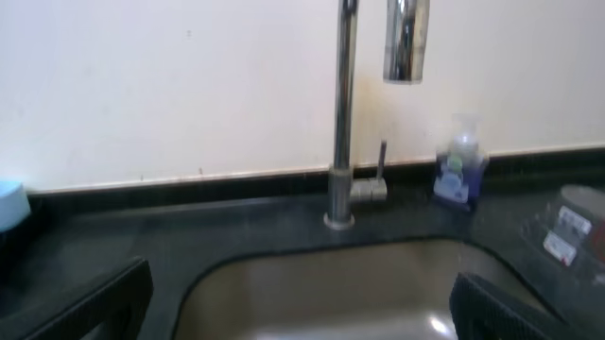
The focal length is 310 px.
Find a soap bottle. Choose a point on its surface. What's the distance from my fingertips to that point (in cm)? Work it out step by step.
Where the fingertips would meet: at (302, 282), depth ≈ 9.7 cm
Soap bottle: at (463, 161), depth ≈ 50.0 cm
Forward = object depth − fingertip depth = 50.0 − 9.7 = 40.3 cm
Right of the fingertips ≈ 26.4 cm
Down from the fingertips ≈ -5.4 cm
Distance = √(forward² + right² + down²) = √(40.3² + 26.4² + (-5.4)²) = 48.5 cm
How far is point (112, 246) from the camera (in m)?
0.461
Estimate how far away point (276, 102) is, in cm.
50.2
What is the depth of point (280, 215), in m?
0.522
